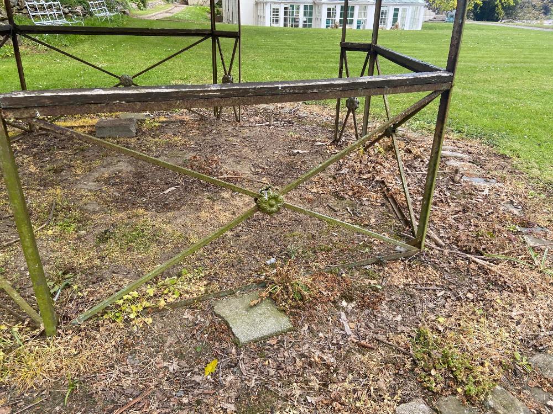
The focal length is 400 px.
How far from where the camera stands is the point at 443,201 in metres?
4.68

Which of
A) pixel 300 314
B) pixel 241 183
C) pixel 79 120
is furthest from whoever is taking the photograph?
pixel 79 120

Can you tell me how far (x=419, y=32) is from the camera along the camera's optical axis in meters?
24.8

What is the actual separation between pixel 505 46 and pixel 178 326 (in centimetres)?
2050

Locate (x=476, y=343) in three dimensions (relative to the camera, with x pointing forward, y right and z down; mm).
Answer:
(2732, 1353, 924)

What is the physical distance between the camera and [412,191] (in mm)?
4863

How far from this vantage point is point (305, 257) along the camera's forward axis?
11.9 ft

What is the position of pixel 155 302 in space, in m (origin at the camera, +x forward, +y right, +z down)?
(3.00, -0.90, 0.71)

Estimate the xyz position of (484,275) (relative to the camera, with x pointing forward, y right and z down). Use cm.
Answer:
(346, 178, 58)

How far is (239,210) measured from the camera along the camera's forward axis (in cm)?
438

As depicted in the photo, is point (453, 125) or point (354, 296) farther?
point (453, 125)

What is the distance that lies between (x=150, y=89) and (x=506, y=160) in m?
5.39

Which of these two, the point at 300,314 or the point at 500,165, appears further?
the point at 500,165

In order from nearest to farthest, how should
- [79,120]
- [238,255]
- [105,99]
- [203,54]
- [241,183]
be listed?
[105,99] → [238,255] → [241,183] → [79,120] → [203,54]

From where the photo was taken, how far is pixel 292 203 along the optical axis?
461 centimetres

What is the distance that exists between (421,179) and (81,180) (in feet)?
13.9

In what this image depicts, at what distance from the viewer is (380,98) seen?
897cm

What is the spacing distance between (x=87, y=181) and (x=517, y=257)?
4697 mm

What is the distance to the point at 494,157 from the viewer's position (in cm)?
595

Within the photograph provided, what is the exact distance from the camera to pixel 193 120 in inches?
284

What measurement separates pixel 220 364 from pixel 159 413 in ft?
1.49

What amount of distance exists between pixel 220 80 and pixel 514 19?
1545 inches

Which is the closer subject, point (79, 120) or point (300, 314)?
point (300, 314)
